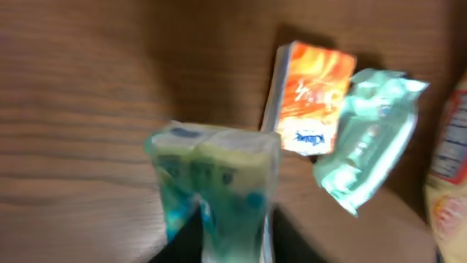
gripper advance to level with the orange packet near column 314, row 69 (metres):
0.092
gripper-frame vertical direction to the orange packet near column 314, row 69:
up
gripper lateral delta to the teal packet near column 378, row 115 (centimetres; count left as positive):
-10.9
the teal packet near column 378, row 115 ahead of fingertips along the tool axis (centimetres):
9.5
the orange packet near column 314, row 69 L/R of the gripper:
right
